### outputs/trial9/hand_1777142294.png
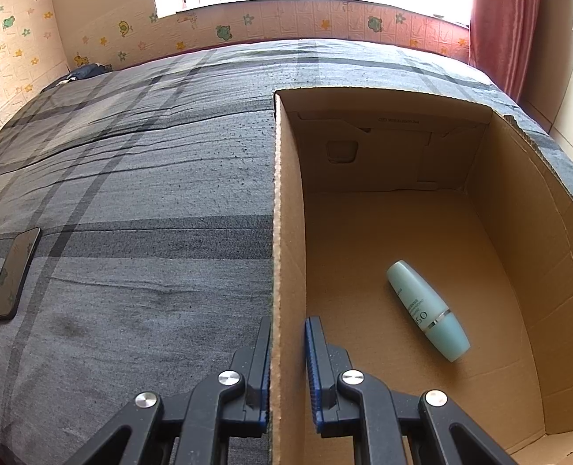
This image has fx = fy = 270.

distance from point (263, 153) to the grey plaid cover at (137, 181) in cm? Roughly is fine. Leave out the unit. 17
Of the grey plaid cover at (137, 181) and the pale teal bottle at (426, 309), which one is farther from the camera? grey plaid cover
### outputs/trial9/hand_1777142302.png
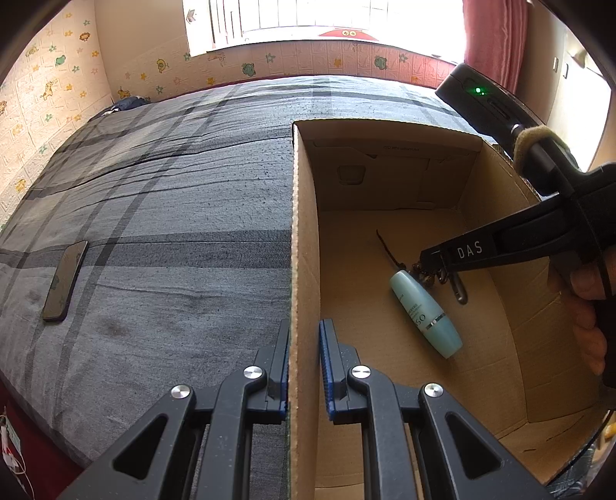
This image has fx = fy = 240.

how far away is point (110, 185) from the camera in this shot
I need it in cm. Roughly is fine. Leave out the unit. 37
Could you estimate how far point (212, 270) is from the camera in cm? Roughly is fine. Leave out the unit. 23
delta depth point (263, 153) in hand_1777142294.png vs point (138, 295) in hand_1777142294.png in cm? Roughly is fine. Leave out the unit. 13
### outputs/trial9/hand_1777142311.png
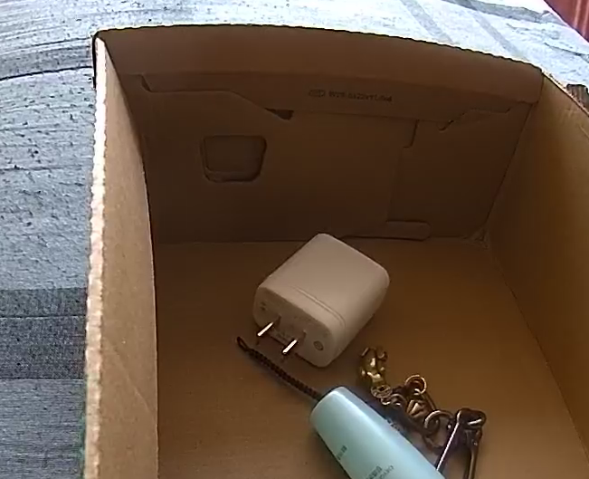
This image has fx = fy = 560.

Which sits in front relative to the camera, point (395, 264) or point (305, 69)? point (305, 69)
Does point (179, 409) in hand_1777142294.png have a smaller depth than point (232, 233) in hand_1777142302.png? yes
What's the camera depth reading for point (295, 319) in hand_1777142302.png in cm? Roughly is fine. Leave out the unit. 9
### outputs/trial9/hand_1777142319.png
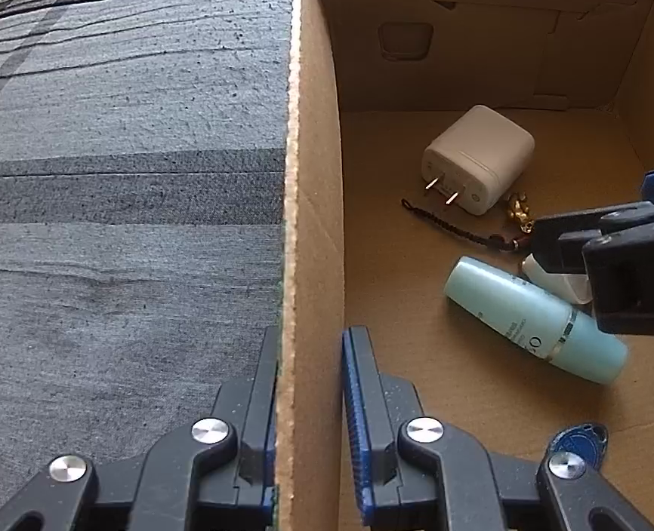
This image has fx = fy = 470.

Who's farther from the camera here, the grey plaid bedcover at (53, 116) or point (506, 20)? grey plaid bedcover at (53, 116)
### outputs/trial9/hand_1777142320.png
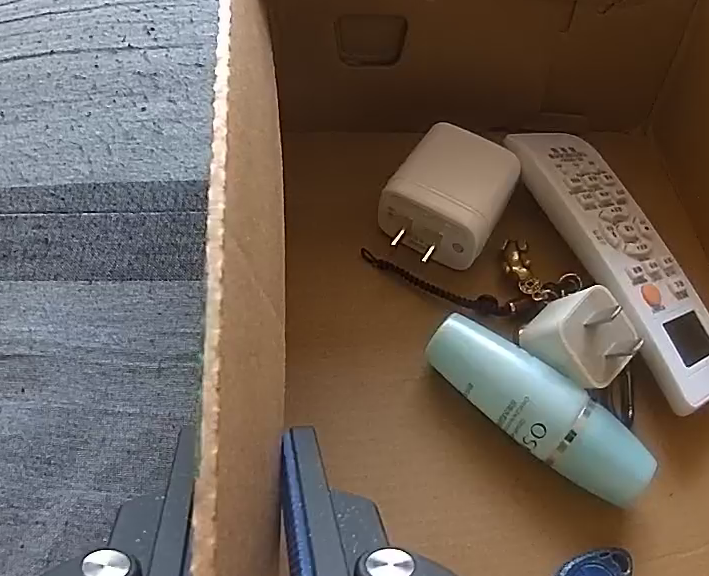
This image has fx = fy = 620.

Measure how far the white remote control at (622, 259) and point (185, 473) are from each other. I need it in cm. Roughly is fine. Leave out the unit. 19
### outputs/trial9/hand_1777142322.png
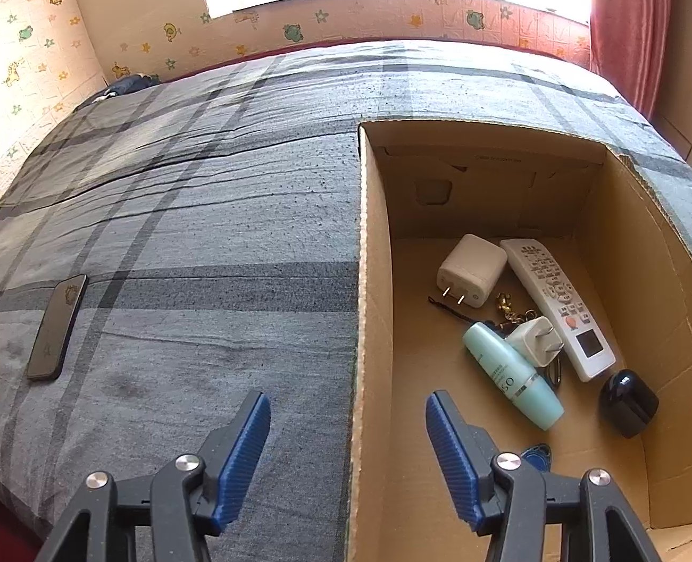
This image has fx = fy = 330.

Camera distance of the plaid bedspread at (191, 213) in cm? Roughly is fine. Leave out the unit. 37
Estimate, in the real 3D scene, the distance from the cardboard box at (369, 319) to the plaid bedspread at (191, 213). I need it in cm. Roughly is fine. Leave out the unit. 34
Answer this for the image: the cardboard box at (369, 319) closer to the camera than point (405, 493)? yes
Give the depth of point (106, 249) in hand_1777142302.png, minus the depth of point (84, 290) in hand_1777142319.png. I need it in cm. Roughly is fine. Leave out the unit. 5
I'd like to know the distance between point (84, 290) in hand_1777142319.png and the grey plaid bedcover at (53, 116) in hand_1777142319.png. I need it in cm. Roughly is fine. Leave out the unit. 16
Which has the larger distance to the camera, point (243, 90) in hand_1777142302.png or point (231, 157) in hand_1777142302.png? point (243, 90) in hand_1777142302.png
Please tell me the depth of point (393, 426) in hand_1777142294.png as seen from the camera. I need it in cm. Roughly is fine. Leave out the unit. 5
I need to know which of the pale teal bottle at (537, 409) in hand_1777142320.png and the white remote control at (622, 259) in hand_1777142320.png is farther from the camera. white remote control
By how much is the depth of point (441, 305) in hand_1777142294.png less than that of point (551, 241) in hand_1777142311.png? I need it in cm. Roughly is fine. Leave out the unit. 11
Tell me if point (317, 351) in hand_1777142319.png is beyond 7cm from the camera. yes
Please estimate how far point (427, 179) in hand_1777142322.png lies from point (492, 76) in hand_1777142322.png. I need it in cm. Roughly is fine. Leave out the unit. 55
